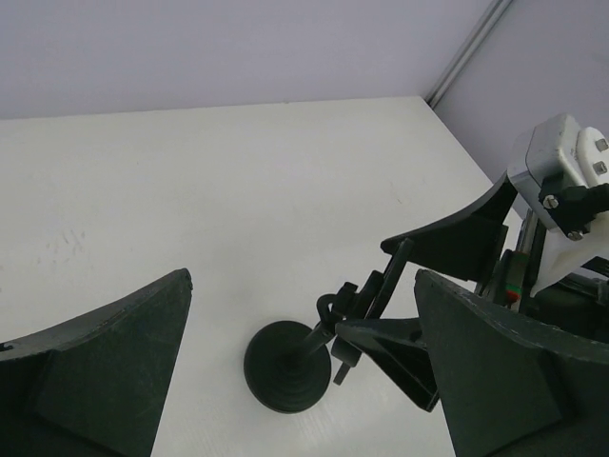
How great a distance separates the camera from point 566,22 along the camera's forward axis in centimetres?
71.5

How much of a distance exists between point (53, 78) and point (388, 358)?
58.5 cm

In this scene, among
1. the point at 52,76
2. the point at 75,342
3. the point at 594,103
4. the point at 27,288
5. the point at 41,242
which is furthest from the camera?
the point at 594,103

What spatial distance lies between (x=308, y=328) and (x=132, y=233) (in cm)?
27.0

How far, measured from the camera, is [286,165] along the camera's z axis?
0.67 metres

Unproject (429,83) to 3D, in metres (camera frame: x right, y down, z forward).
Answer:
(0.311, -0.382, 0.939)

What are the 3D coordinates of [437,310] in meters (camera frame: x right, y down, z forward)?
(0.044, 0.025, 0.124)

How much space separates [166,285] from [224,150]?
0.55 m

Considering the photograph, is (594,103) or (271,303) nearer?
(271,303)

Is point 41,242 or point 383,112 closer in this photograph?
point 41,242

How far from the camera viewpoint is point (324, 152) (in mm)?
718

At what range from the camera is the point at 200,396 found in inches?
16.64

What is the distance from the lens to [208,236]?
538 mm

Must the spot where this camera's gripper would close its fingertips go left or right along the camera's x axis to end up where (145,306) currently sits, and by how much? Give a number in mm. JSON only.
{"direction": "left", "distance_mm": 45}

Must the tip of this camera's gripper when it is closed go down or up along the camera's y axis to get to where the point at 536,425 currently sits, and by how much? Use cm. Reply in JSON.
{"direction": "down", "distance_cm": 1.9}

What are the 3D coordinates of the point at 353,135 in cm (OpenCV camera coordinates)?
(9.8, -20.6, 77.7)

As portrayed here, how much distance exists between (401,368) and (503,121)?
820 millimetres

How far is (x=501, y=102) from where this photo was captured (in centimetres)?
85.1

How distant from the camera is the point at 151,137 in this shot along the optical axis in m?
0.60

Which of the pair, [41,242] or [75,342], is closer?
[75,342]

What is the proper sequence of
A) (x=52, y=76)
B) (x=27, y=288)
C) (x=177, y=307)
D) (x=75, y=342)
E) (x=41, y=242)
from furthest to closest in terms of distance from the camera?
(x=52, y=76), (x=41, y=242), (x=27, y=288), (x=177, y=307), (x=75, y=342)

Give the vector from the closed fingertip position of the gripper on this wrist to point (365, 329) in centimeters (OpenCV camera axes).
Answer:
(3.9, 4.2, 8.4)

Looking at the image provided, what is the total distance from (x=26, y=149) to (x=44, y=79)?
0.10m

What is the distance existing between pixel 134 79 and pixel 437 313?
0.61 metres

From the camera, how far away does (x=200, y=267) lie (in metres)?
0.51

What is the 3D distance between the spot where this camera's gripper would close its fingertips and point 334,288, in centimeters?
41.6

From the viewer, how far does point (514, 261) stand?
196 mm
